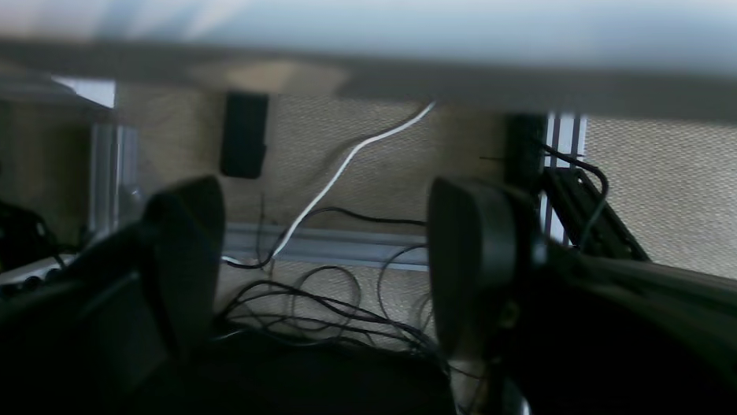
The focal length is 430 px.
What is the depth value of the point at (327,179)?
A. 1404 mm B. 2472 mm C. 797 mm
C
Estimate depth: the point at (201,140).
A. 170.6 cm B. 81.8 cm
B
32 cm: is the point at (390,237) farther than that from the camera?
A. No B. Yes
B
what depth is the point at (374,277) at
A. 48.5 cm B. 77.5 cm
B
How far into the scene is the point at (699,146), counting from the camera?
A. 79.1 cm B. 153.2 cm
A
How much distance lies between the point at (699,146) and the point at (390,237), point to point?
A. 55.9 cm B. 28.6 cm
A
